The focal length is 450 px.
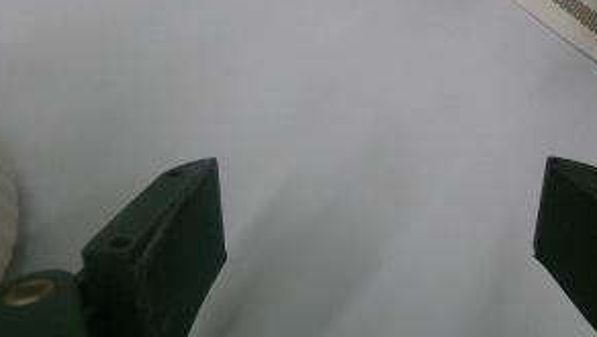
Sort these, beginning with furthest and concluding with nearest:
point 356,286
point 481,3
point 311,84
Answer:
1. point 481,3
2. point 311,84
3. point 356,286

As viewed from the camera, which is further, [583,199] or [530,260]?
[530,260]

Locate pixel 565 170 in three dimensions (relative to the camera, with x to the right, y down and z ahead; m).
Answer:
(0.047, 0.000, 0.074)

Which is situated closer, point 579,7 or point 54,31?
point 54,31

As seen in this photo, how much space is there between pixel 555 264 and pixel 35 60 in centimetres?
15.5

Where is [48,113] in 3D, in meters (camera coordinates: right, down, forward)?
(-0.075, -0.017, 0.140)

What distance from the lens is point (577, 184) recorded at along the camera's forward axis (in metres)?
0.070

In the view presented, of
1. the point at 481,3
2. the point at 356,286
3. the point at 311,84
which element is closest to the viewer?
the point at 356,286

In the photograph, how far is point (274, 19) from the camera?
162 millimetres

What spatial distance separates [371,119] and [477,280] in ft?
0.208

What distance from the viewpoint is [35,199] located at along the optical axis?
0.430 ft

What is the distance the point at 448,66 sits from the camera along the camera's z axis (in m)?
0.164

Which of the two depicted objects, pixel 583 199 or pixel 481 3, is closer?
pixel 583 199

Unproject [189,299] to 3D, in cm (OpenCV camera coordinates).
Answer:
(-1.9, 2.3, 8.2)

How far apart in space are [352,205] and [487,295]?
2.02 inches

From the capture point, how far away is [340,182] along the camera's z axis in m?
0.143

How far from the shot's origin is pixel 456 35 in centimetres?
17.0

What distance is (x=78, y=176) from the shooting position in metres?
0.135

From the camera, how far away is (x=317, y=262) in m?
0.134

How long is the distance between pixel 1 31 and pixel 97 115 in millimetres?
43

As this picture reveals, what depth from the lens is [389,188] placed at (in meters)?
0.144

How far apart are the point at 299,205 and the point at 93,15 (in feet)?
0.310

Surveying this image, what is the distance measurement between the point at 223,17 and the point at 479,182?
10.7 cm
